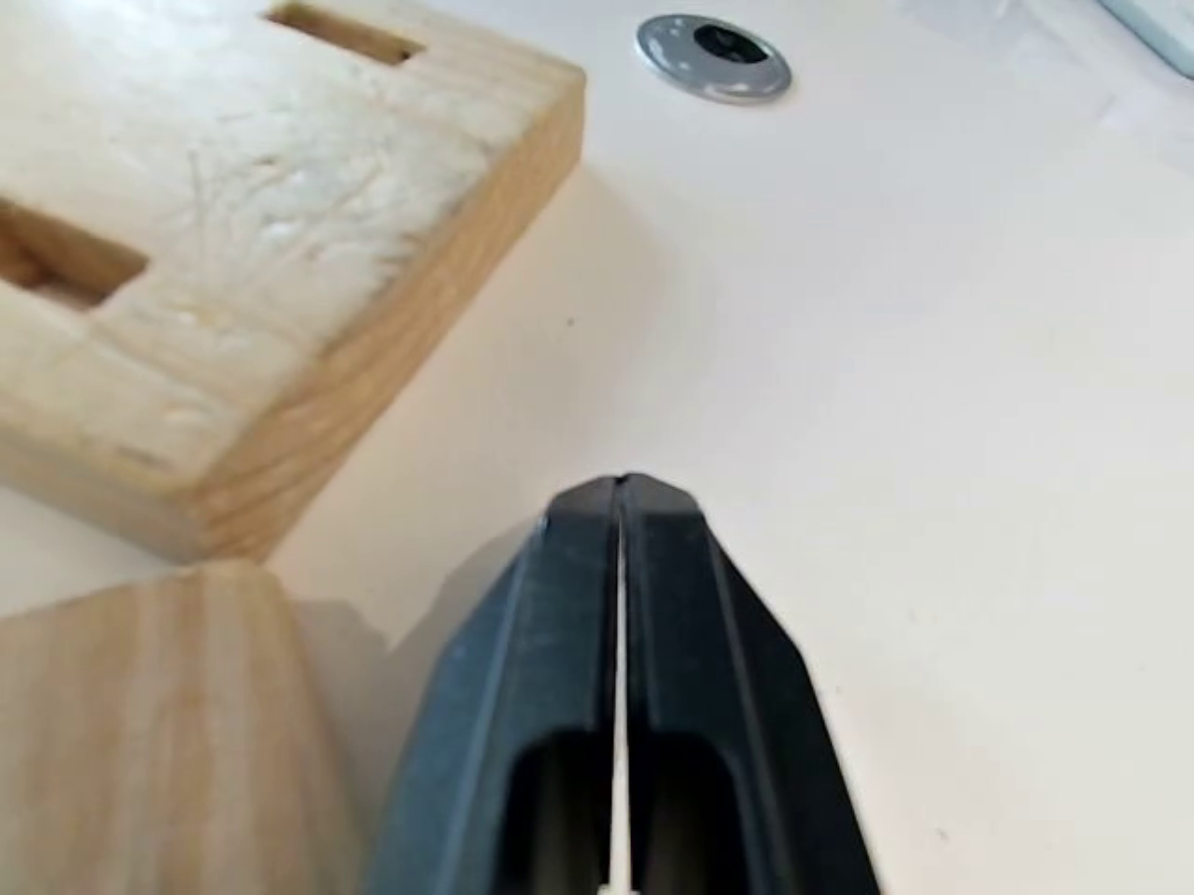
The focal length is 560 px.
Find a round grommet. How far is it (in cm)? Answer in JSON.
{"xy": [711, 56], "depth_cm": 20.3}
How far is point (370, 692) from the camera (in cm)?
8.4
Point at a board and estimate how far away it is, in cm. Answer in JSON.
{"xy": [258, 196], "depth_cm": 9.5}
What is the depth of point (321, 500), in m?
0.095
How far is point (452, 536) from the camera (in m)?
0.098
